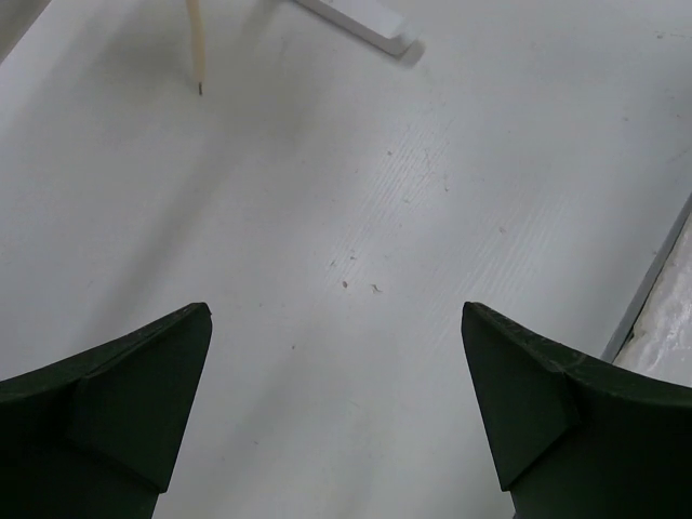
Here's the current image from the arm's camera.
Q1. Is the spot at (291,55) at a shallower depth than the spot at (519,441)?
A1. no

Q2. Depth to the spot at (47,478), please. Give it in cm. A rough figure will do. Number only.
A2. 7

Q3. Where along the depth axis is the spot at (252,351), counting from the camera in cm? A rough figure will do. Number only.
A3. 37

Q4. From where the camera stands, is the spot at (564,413) or the spot at (377,214) closer?
A4. spot at (564,413)

Q5. How long would a straight line from the spot at (377,214) to the spot at (252,351) be in cm? A rough figure will do. Number only.
A5. 16

Q6. So how far is the spot at (52,298) from the spot at (564,413) in cm? A rough figure will do. Number only.
A6. 47

